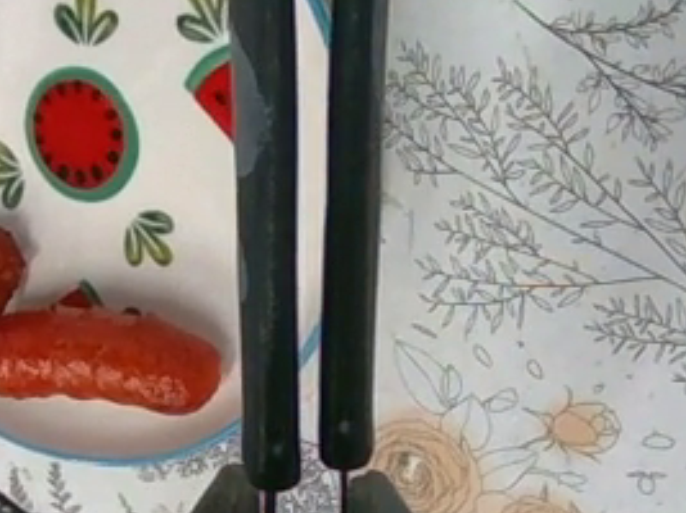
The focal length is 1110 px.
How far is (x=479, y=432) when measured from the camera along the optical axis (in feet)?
1.085

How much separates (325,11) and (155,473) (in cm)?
17.3

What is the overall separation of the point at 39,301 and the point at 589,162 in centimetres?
18.5

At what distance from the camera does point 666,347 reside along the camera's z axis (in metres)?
0.303

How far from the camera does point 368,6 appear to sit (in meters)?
0.140

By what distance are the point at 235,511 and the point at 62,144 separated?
0.254 meters

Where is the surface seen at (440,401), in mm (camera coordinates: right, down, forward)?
(29, 44, 334)

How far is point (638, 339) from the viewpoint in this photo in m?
0.306

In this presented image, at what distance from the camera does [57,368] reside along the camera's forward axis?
1.119 ft

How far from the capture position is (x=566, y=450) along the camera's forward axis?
32.2cm

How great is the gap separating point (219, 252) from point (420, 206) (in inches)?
2.51

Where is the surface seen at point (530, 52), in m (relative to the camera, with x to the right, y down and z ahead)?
(0.049, -0.053, 0.299)

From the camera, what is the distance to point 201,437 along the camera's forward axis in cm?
34.3

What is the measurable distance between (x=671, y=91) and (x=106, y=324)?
17.5 cm

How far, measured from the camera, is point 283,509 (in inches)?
14.35

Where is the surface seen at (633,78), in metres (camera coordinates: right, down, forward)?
(0.074, -0.045, 0.290)

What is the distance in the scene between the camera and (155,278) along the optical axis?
0.351m
